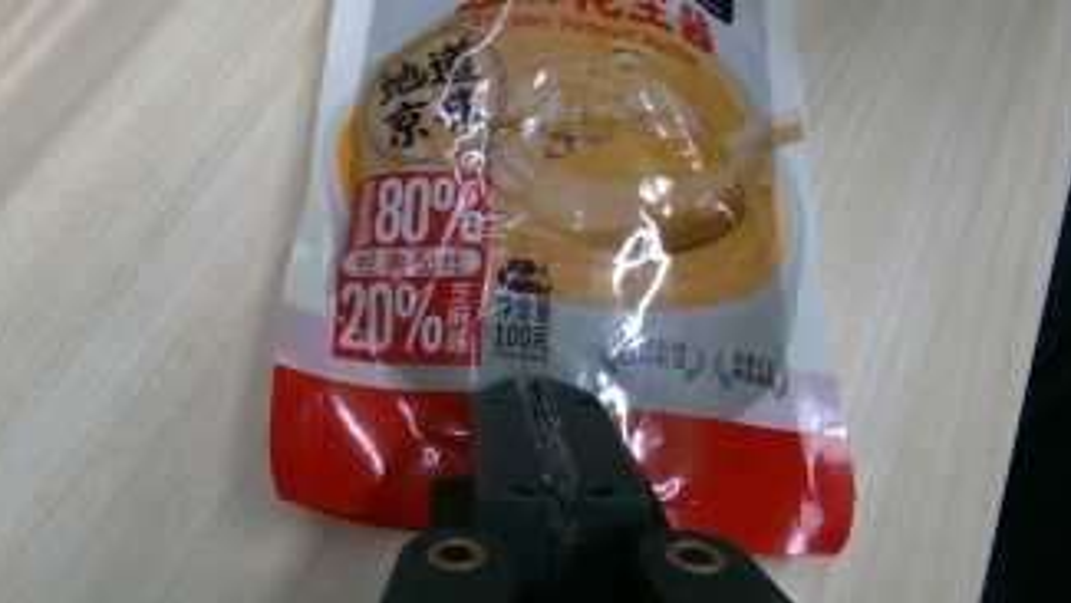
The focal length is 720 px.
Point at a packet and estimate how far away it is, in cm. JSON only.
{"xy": [558, 225], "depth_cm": 10.9}
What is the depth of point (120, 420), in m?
0.109
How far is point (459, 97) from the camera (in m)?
0.112
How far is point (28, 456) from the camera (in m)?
0.106
